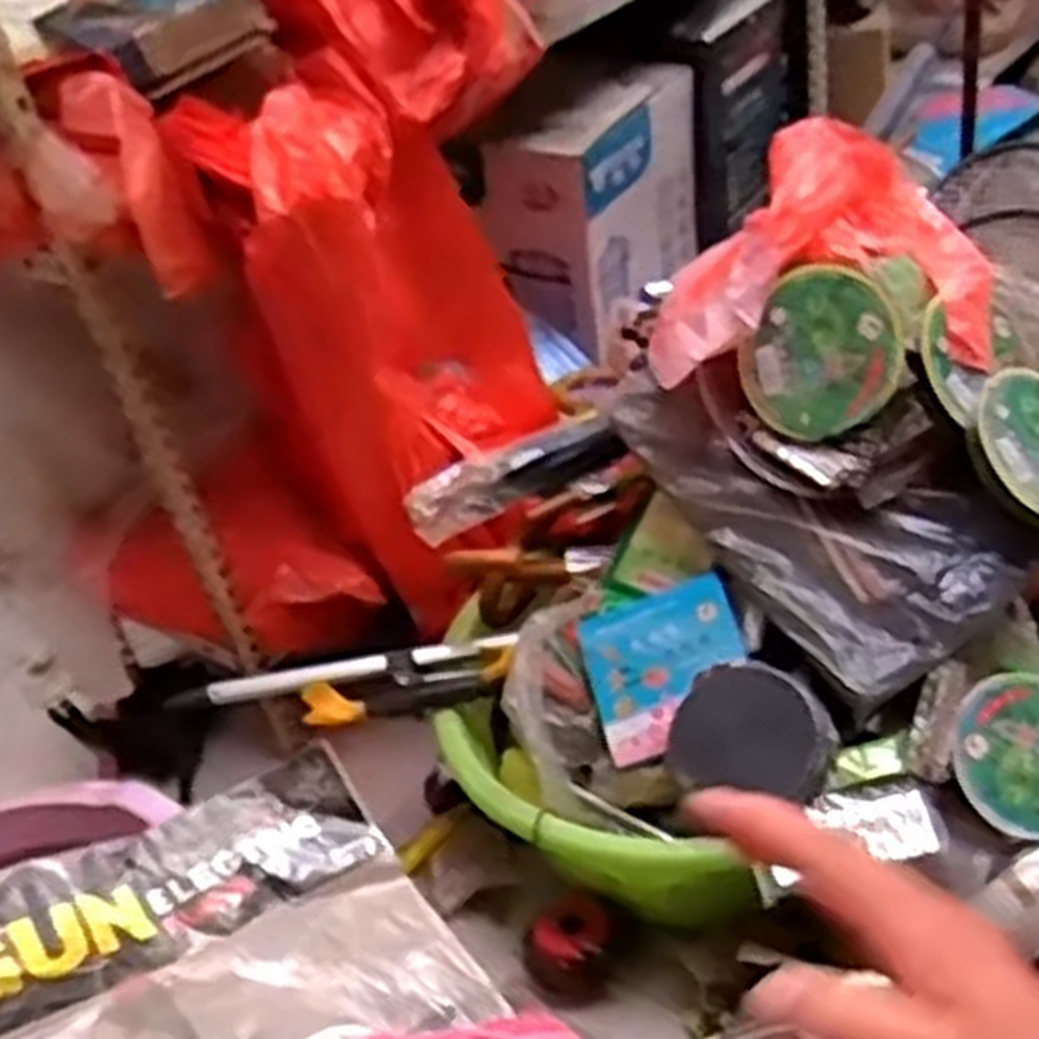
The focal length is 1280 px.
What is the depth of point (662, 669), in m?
1.115
